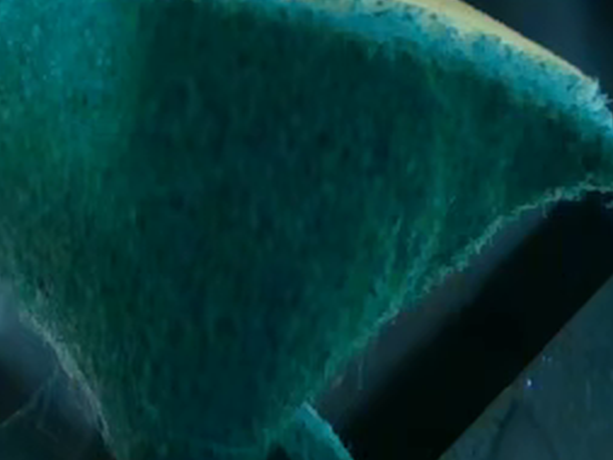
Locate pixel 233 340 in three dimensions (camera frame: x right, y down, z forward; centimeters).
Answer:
(-0.7, 1.0, 7.1)

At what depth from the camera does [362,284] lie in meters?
0.073

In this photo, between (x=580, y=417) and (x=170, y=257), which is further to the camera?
(x=580, y=417)

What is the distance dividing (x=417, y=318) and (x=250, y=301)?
0.750 feet

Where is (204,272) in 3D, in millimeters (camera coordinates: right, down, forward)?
(-9, 4, 69)

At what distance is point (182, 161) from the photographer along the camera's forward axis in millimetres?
66

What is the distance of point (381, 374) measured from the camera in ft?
0.966

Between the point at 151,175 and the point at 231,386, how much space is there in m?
0.021

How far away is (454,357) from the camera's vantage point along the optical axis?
289 millimetres

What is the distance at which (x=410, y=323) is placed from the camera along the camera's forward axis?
0.293m

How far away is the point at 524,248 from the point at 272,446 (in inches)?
9.10

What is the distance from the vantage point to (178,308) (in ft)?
0.228

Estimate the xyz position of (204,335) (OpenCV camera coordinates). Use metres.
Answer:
(-0.009, 0.009, 0.070)

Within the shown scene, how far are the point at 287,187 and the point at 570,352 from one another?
26.6 centimetres

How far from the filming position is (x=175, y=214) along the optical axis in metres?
0.067

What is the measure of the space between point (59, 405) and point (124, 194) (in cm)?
22.1

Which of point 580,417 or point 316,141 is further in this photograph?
point 580,417

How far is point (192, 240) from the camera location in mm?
68

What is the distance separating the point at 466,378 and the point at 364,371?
3.5 centimetres

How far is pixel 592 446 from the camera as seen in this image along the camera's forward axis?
0.325 meters
